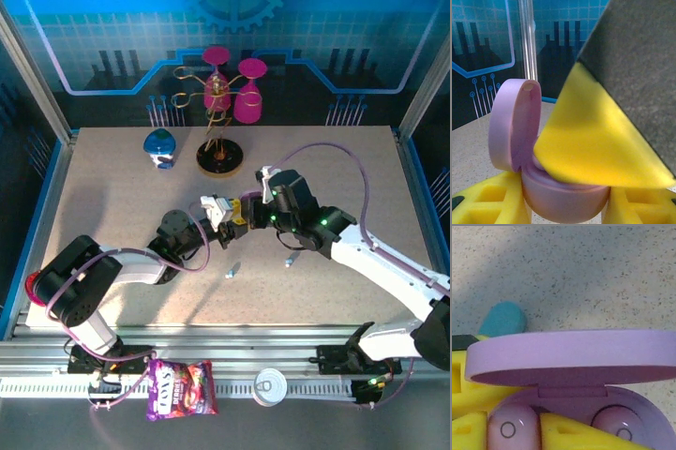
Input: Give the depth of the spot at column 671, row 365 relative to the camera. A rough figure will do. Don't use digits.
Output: Seven centimetres
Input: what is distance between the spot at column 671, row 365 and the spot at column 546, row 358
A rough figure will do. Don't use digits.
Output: Three centimetres
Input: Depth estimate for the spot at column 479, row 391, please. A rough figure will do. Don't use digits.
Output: Eleven centimetres
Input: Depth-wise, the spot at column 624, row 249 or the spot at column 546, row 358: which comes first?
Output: The spot at column 546, row 358
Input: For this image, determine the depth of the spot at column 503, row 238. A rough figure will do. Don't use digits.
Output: Forty-one centimetres
